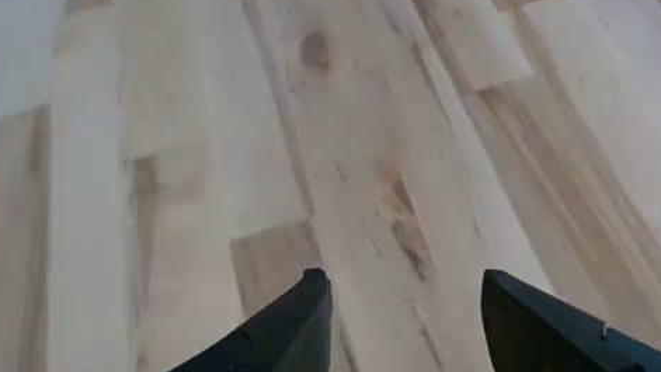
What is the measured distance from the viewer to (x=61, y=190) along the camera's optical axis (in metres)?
0.25

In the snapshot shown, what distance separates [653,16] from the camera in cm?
24.4

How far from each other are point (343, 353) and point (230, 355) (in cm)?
13.4

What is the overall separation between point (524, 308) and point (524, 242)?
129 mm

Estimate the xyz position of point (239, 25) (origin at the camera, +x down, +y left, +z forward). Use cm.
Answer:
(-9.7, 5.5, 28.9)

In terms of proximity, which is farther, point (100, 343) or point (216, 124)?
point (216, 124)

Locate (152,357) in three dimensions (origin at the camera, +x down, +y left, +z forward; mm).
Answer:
(75, 77, 201)

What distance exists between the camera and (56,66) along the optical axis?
0.29 m

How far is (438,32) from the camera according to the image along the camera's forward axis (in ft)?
0.86

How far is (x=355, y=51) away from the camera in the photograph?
265 millimetres

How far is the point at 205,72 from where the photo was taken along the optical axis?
0.901ft

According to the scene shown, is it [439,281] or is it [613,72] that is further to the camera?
[613,72]

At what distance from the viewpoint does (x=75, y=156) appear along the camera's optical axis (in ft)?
0.85

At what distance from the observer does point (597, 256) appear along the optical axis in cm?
18.9

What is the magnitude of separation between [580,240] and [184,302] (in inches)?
7.11

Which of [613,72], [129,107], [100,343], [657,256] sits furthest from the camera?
[129,107]

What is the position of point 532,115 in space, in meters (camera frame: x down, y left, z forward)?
(-0.036, -0.104, 0.227)

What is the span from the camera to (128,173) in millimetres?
249

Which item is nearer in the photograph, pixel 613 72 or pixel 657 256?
pixel 657 256

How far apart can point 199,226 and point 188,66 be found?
10.5 cm

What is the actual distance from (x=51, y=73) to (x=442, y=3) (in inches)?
9.43

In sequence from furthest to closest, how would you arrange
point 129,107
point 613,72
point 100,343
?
point 129,107 > point 613,72 > point 100,343

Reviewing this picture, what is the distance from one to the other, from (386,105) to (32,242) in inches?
7.54
